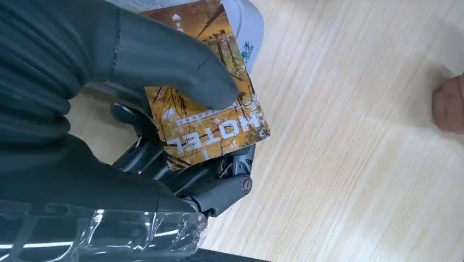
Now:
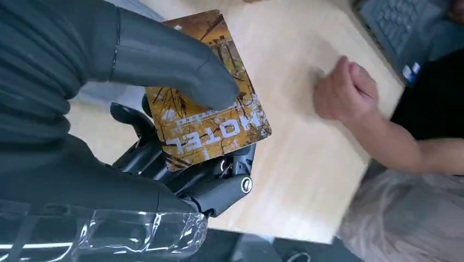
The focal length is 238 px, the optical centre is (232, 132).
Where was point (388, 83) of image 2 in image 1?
out of view
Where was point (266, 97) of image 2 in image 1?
[372, 106]
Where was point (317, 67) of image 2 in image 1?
[441, 65]
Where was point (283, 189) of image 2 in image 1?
[385, 221]
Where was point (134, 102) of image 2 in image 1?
hidden
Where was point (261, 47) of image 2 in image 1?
[370, 42]
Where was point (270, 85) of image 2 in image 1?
[377, 90]
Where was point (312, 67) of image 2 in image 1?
[434, 64]
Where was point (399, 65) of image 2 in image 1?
out of view
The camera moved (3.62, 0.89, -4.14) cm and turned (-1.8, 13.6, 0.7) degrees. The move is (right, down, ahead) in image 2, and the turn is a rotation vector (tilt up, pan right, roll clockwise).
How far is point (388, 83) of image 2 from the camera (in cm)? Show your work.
Match in image 1: out of view, so can't triangulate
Depth ≈ 43.7 cm
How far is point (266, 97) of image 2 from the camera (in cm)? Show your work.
Match in image 1: (372, 106)
Lens distortion: small
With the camera's turn undone = (372, 106) rotated by (1.8, -13.6, -0.7) degrees = (304, 100)
Shift in x = 304 − 266 = 38 px
Pixels from centre = 304 − 232 = 72 px
Depth = (focal length × move right − pixels from centre × move ahead) ÷ shift = (238 × 3.62 − 72 × (-4.14)) ÷ 38 = (861.56 − (-298.08)) ÷ 38 = 1159.64 ÷ 38 = 30.5 cm
